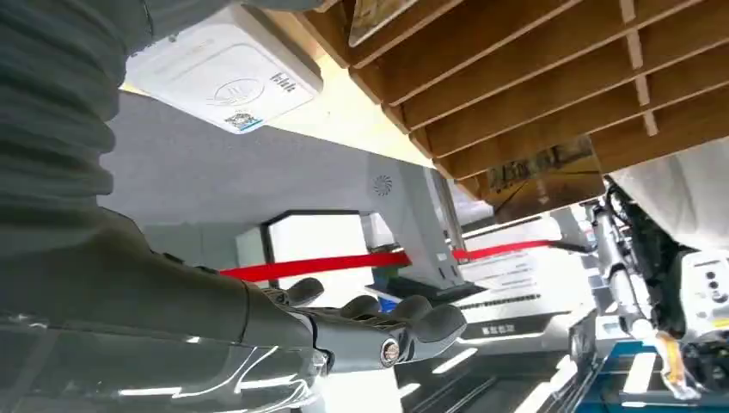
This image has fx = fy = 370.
How far back is the spot at (x=338, y=231) relative to the spot at (x=385, y=187), as seen by the camera in m?
2.38 metres.

How far back is the spot at (x=241, y=194) relative to the spot at (x=633, y=327), as seen by the camera in m?
1.11 metres.

dist the spot at (x=659, y=56) to the spot at (x=241, y=194) in m?
2.82 metres.

Estimate the distance from the camera to the spot at (x=524, y=105). I need it in m.
0.18 metres.

How far does the camera sit from the spot at (x=659, y=56) in m?
0.15 metres.

What's the distance to the spot at (x=556, y=89) from the camera position in m?
0.18 metres.

Between the spot at (x=633, y=327) and the spot at (x=385, y=187), what's the distance in m?
1.30 metres.

